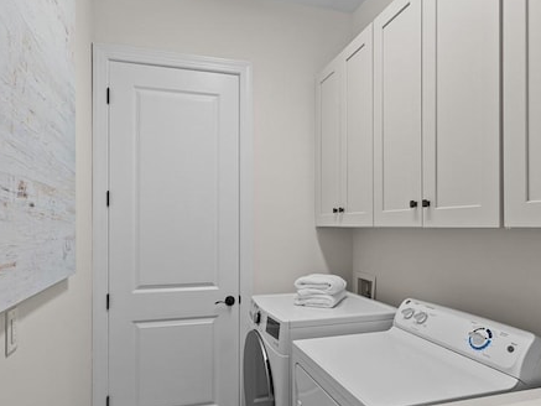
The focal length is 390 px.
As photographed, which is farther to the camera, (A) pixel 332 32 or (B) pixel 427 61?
(A) pixel 332 32

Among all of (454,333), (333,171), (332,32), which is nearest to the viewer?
(454,333)

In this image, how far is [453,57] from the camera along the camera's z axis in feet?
4.54

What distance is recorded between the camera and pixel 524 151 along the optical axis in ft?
3.61

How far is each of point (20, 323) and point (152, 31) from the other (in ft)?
6.10

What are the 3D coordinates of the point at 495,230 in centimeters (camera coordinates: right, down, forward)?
(88, 11, 152)

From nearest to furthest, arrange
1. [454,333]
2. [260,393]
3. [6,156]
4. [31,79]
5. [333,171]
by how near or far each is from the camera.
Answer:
[6,156], [31,79], [454,333], [260,393], [333,171]

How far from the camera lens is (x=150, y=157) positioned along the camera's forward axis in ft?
7.68

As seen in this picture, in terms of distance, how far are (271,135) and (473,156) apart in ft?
4.89

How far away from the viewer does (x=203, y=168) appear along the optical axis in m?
2.42

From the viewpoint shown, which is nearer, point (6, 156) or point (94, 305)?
point (6, 156)

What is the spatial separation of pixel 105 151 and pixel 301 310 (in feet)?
4.59

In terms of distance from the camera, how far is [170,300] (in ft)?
7.62

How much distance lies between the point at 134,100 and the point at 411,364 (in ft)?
6.55

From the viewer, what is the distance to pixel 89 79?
2.22m

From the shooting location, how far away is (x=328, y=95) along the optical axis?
8.01ft

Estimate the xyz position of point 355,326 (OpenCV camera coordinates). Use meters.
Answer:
(0.40, 0.57, 1.79)

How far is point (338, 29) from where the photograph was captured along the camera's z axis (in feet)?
9.14

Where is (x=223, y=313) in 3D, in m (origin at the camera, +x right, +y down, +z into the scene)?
(-0.29, 0.69, 2.41)

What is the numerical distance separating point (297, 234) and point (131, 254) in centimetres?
104

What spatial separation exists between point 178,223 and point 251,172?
553mm

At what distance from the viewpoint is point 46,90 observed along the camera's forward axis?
130cm

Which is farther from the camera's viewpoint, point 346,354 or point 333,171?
point 333,171
